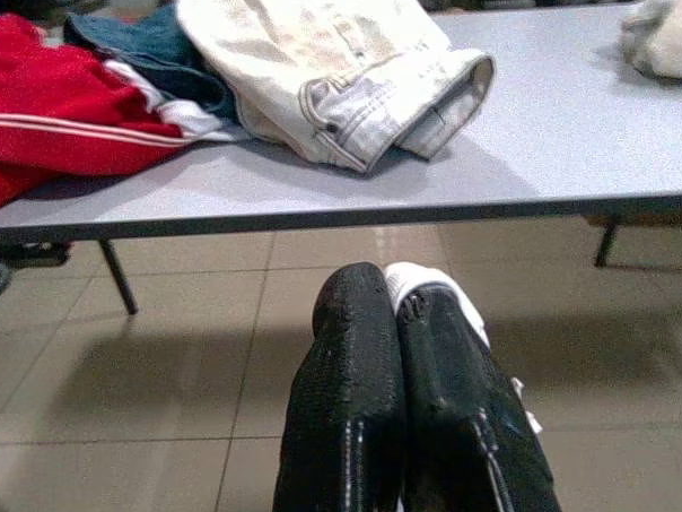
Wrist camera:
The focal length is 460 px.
distance between the surface at (452, 362) and the surface at (265, 226): 0.275 metres.
the surface at (265, 226) distance from lens: 0.328 metres.
range to the surface at (466, 161): 0.371 metres.
